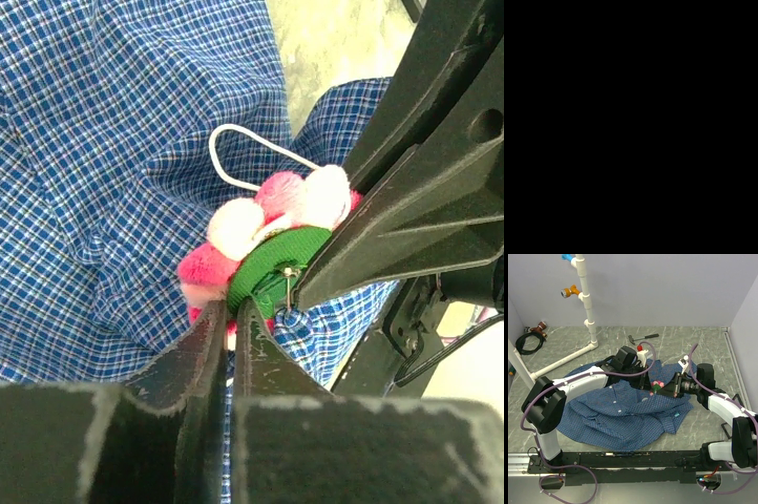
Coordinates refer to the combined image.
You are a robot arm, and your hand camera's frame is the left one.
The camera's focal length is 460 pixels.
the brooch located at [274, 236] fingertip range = 3 cm.
